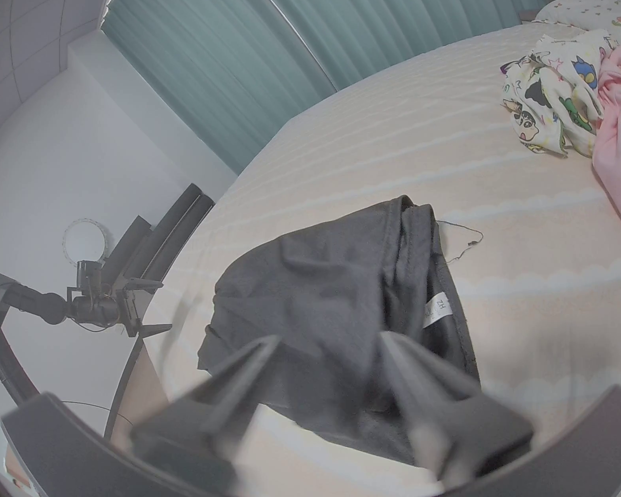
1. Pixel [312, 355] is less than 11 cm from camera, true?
No
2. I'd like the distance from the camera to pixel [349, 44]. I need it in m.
Pixel [349, 44] sits about 0.931 m away.
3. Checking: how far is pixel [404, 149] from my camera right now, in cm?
It's about 28.6 cm away.
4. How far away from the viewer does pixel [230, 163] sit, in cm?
227.9 cm or so.
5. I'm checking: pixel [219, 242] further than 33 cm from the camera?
Yes
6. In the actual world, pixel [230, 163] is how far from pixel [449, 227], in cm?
I'd say 258.2 cm.
